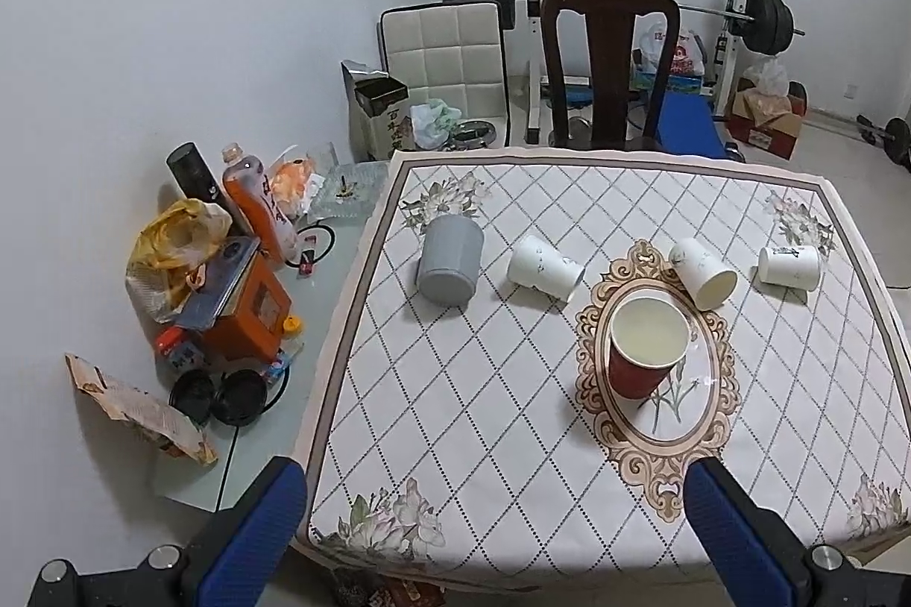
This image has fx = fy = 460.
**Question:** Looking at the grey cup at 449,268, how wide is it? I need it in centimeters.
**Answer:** 7.8 centimeters.

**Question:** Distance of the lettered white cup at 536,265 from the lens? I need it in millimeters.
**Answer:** 588 millimeters.

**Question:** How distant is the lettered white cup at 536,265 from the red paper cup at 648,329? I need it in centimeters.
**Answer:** 18.3 centimeters.

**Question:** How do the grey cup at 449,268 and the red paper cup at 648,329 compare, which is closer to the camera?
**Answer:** The red paper cup.

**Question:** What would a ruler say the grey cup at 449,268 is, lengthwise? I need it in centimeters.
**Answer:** 12.5 centimeters.

